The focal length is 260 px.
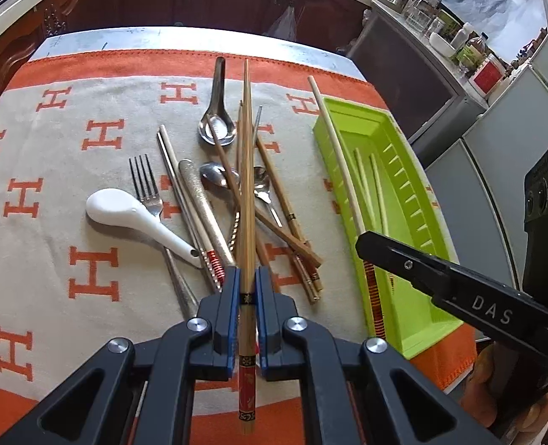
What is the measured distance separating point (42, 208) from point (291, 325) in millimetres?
240

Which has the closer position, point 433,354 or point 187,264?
point 187,264

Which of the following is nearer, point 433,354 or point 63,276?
point 63,276

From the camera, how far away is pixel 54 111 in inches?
8.13

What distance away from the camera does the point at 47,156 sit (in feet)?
0.61

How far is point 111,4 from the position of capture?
21.70 inches

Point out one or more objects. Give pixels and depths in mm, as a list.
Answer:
- bamboo chopstick (247,174): 151 mm
- white ceramic spoon (129,212): 182 mm
- fork (148,187): 213 mm

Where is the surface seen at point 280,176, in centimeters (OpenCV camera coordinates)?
(0.7, -4.9, 27.4)

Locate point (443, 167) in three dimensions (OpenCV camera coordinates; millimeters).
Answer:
(517, -151, 651)

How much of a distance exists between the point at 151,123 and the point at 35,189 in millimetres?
147

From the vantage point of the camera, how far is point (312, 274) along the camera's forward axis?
23.1cm

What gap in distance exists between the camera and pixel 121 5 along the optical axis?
57.8cm

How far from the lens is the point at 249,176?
0.15 metres

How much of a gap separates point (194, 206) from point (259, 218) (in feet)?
0.19

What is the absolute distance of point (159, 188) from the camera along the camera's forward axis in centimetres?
22.1

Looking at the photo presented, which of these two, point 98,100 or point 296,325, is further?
point 98,100

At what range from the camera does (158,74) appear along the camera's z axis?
0.28m

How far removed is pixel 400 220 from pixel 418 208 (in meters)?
0.03
